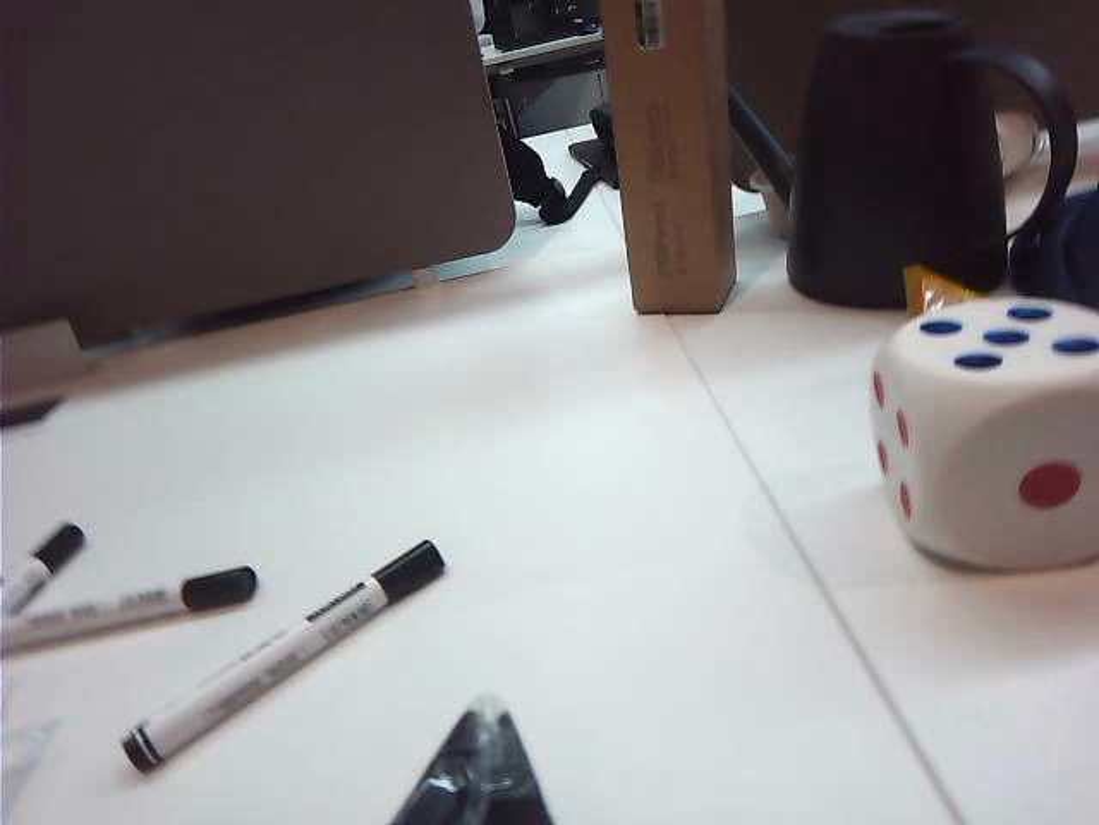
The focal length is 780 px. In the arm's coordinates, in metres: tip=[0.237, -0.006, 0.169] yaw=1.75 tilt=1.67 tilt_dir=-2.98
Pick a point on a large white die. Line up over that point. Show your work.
Large white die: at (986, 430)
Spot straight below the gripper: below the image
Offset right in the image ≈ 0.143 m
Offset up in the image ≈ 0.174 m
Image right, in the arm's axes = (cos(yaw), sin(yaw)) = (cos(1.75), sin(1.75)) = (-0.178, 0.984)
Image up, in the arm's axes = (-sin(yaw), cos(yaw)) = (-0.984, -0.178)
Move = offset right × image right + offset up × image up = 0.143 × (-0.178, 0.984) + 0.174 × (-0.984, -0.178) = (-0.197, 0.110) m
Target = tip + move = (0.237, -0.006) + (-0.197, 0.110) = (0.040, 0.104) m
Length of the move = √((-0.197)² + 0.110²) = 0.226 m
Lined up already (within 0.02 m)? 0.226 ≥ 0.02, so no
